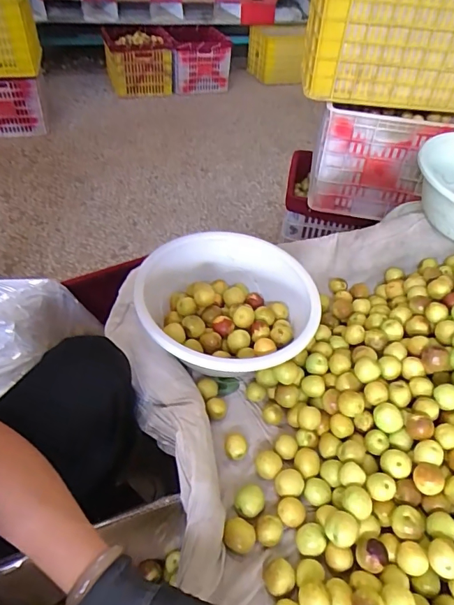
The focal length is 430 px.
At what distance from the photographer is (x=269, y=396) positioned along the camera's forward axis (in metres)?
0.65

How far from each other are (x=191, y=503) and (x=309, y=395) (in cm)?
24.1

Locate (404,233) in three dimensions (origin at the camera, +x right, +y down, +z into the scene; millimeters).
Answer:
(337, -131, 822)

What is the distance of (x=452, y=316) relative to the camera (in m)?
0.66

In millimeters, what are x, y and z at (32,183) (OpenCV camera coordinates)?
(-819, -501, 1820)

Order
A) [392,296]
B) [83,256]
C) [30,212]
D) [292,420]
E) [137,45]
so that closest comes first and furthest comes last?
[292,420], [392,296], [83,256], [30,212], [137,45]

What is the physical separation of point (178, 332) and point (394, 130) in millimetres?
780

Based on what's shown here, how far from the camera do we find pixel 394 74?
1.03 meters

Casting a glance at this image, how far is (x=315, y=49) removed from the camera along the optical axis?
3.317 feet

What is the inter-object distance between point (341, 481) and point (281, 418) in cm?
12.5

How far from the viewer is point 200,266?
2.617 feet

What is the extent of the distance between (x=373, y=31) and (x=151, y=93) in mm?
1951

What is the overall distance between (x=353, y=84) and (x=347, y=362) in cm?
75.9

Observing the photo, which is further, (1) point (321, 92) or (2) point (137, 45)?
(2) point (137, 45)

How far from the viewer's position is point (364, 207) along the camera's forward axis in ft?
3.96

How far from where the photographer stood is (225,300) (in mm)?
758

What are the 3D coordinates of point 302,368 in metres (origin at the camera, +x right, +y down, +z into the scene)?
(0.114, 0.100, 0.654)

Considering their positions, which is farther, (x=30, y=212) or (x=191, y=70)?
(x=191, y=70)

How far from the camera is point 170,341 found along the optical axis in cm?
59.6

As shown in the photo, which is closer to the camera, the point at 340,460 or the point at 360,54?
the point at 340,460

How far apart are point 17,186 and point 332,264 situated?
150.3cm

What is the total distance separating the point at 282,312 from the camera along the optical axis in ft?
2.41

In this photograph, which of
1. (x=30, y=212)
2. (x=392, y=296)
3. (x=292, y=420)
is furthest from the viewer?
(x=30, y=212)
